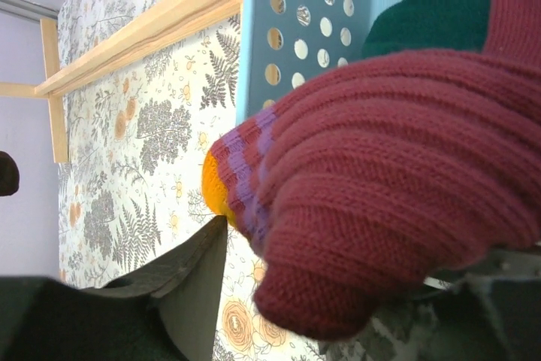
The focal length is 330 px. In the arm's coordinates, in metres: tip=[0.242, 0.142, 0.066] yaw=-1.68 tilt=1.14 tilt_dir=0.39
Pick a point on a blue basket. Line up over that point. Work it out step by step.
Blue basket: pixel (303, 35)
Going straight down, the gripper lands at: (342, 218)
Offset right in the image ≈ 0.017 m (measured parallel to the ground, though from here the point appears left of the landing spot)
Offset up in the image ≈ 0.085 m
Image right, in the arm's axes = (cos(yaw), sin(yaw)) = (cos(-1.68), sin(-1.68)) = (-0.109, -0.994)
Image up, in the arm's axes = (-sin(yaw), cos(yaw)) = (0.994, -0.109)
Move = offset right × image right + offset up × image up = 0.017 × (-0.109, -0.994) + 0.085 × (0.994, -0.109) = (0.083, -0.026) m
Target = tip + move = (0.242, 0.142) + (0.083, -0.026) = (0.325, 0.116) m
Length of the move = √(0.083² + (-0.026)²) = 0.087 m
Lined up before moving (within 0.02 m)? 0.087 ≥ 0.02, so no
